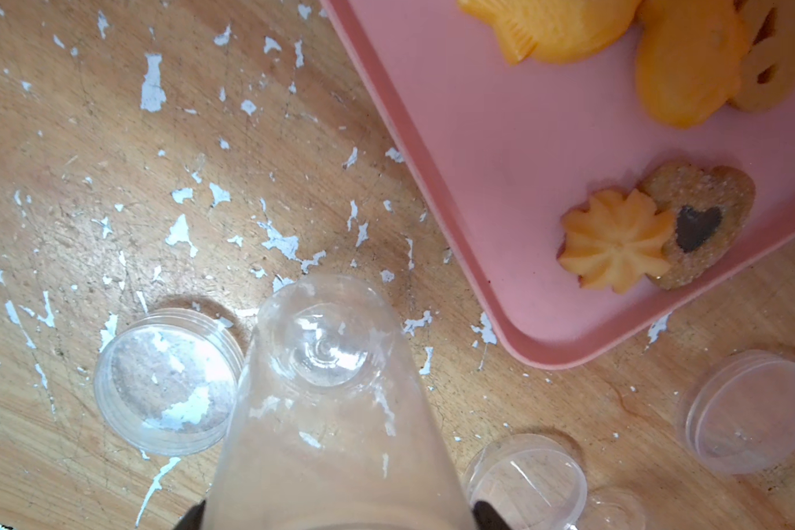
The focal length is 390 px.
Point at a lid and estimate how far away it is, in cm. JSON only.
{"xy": [170, 365], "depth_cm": 19.0}
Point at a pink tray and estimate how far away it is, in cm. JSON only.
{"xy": [525, 135], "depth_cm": 16.4}
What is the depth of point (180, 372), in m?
0.19
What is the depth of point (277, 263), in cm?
17.7
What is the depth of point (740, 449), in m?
0.22
